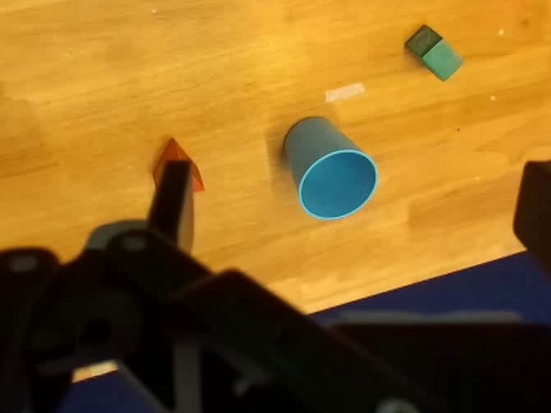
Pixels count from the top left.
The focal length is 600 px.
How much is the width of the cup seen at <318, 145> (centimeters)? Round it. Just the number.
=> 10
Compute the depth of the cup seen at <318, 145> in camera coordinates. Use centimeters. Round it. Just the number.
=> 58
